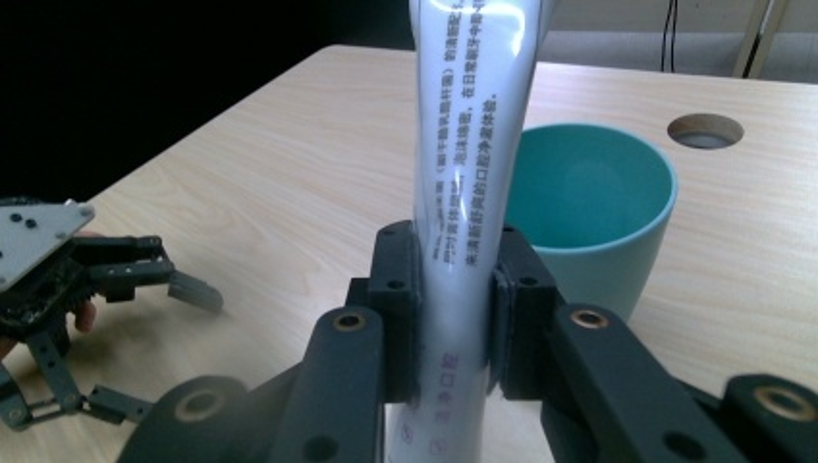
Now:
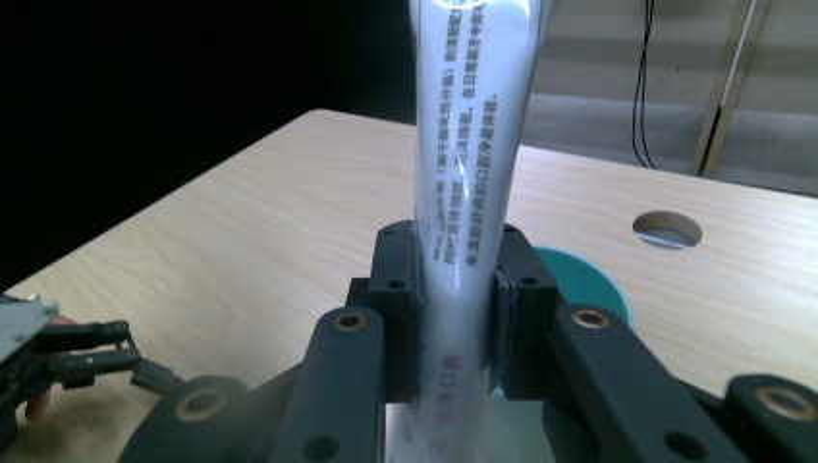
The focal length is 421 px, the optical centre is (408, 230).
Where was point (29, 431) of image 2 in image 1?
[81, 341]
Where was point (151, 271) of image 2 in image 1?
[178, 203]
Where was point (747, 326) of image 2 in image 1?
[792, 215]
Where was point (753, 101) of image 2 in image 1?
[799, 21]
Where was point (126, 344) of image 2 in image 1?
[160, 258]
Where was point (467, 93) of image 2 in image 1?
moved
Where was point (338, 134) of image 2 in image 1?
[354, 66]
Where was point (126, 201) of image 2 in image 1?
[147, 156]
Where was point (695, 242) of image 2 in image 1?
[735, 141]
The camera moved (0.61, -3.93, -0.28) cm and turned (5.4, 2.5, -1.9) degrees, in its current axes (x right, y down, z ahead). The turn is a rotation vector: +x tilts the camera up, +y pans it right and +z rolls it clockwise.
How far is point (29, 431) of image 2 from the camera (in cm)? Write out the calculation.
Match in image 1: (81, 341)
Lens distortion: small
With the camera's turn undone = (81, 341) rotated by (-5.4, -2.5, 1.9) degrees = (36, 378)
Parallax in y = 378 - 431 = -53 px
Pixels from centre = 378 - 230 = 148 px
Depth = (focal length · move down - pixels from centre · move ahead) / parallax = (421 · (-3.93) - 148 · (-0.28)) / (-53) = (-1654.53 - (-41.44)) / (-53) = -1613.09 / (-53) = 30.4 cm
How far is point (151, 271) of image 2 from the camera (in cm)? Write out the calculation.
Match in image 1: (178, 203)
Lens distortion: small
With the camera's turn undone = (178, 203) rotated by (-5.4, -2.5, 1.9) degrees = (155, 234)
Parallax in y = 234 - 271 = -37 px
Pixels from centre = 234 - 230 = 4 px
Depth = (focal length · move down - pixels from centre · move ahead) / parallax = (421 · (-3.93) - 4 · (-0.28)) / (-37) = (-1654.53 - (-1.12)) / (-37) = -1653.41 / (-37) = 44.7 cm
